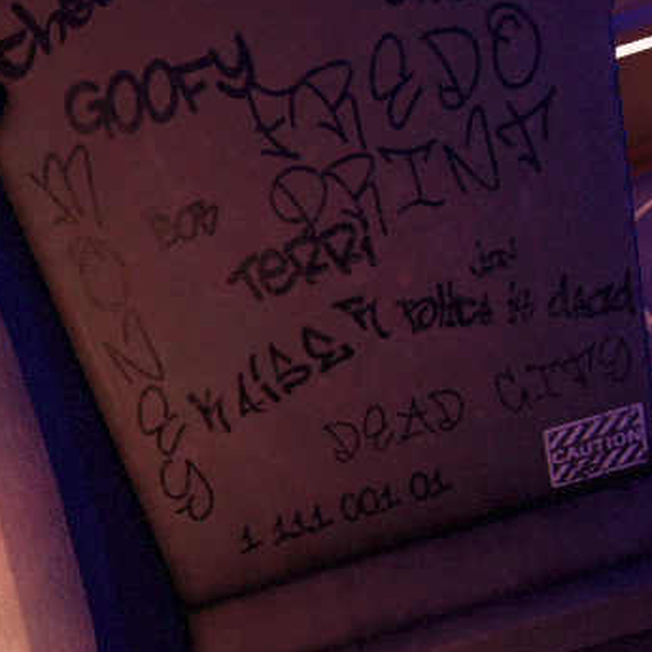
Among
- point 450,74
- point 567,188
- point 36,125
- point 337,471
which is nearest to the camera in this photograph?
point 36,125

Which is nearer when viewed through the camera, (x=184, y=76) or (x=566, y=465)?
(x=184, y=76)

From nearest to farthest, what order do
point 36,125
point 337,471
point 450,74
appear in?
point 36,125 → point 450,74 → point 337,471

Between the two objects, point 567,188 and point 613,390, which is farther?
point 613,390

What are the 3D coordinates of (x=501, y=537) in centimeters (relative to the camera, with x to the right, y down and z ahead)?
(158, 193, 548)

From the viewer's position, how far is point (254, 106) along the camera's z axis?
4.44 m

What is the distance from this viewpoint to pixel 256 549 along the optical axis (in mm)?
5338

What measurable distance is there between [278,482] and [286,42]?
11.4ft

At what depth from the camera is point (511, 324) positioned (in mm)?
5108

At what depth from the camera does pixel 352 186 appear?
184 inches

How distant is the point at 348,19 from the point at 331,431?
3147mm

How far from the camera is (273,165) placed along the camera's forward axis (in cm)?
455

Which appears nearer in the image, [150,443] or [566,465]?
[150,443]

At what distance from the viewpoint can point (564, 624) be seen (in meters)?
5.07

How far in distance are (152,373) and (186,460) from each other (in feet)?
2.70

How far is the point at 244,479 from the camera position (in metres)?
5.16

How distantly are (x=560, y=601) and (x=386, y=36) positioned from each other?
4702 mm

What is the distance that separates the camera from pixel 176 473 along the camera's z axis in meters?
5.06

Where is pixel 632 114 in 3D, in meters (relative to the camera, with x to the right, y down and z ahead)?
(22.13, -15.24, 46.37)

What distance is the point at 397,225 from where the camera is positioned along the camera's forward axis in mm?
4785

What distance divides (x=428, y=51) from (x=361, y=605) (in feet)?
15.0

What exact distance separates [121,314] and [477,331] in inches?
113

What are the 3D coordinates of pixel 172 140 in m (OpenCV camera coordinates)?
(-1.12, -1.33, 4.41)
